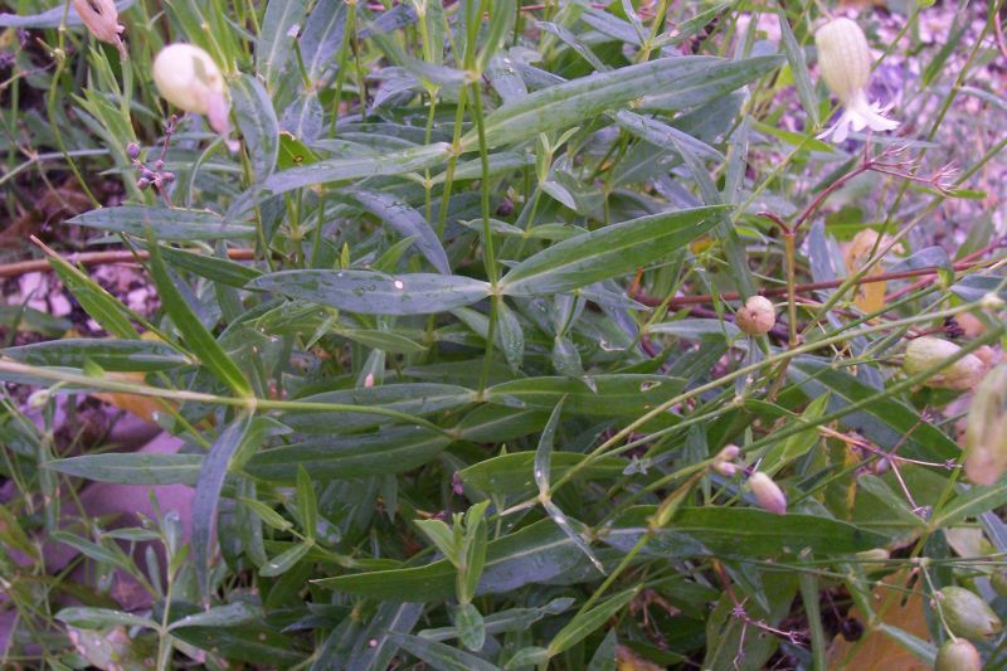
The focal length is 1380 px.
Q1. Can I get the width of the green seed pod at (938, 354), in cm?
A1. 0.9 cm

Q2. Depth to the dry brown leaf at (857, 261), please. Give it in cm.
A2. 38.9 cm

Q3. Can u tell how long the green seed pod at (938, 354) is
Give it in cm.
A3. 1.6 cm

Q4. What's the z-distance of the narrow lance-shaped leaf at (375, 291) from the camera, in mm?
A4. 274 mm

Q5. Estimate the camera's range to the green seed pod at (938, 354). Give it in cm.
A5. 26.7 cm

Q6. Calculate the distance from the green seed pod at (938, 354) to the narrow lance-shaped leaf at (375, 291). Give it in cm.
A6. 11.0 cm

